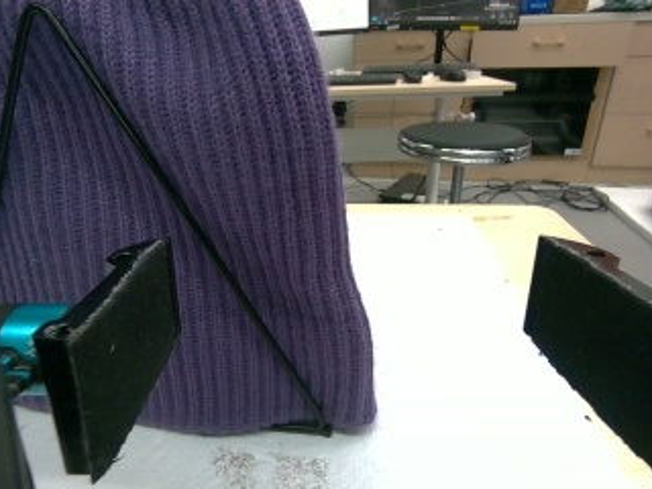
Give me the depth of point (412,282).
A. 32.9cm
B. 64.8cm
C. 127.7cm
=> A.
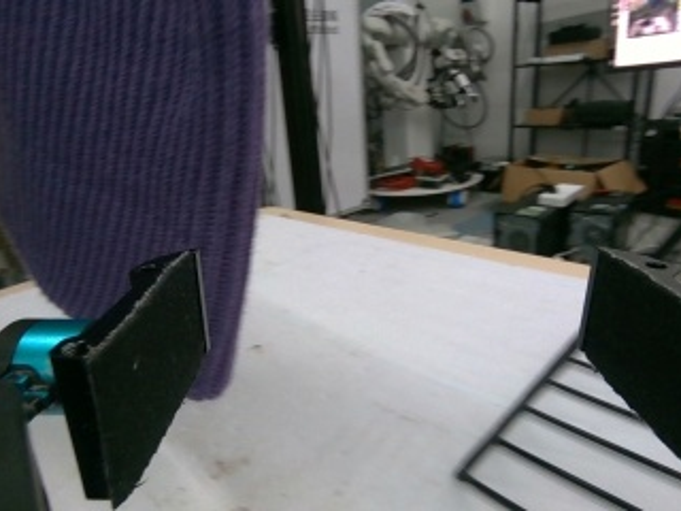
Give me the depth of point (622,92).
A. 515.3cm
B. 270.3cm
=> B.
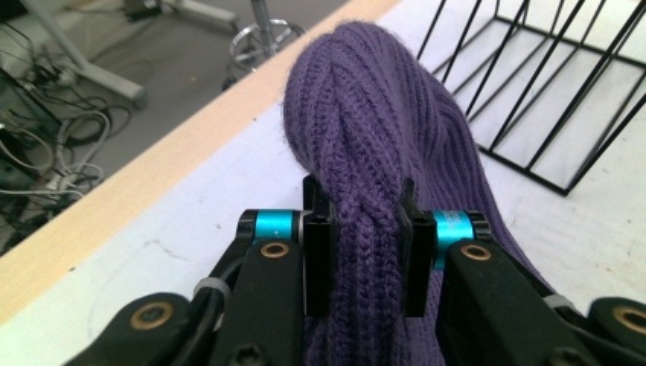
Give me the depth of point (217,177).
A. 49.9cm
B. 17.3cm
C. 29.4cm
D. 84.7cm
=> C.
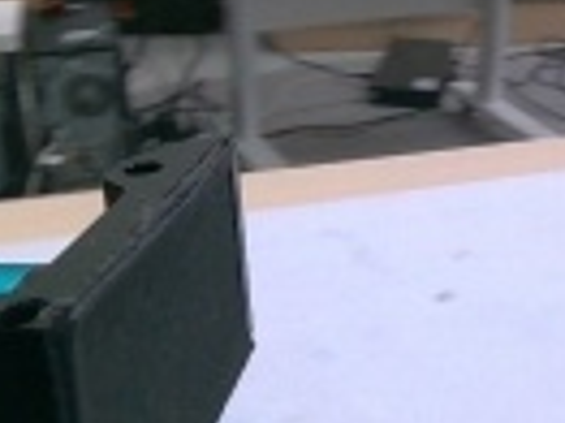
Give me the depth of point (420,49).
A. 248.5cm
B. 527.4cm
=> A.
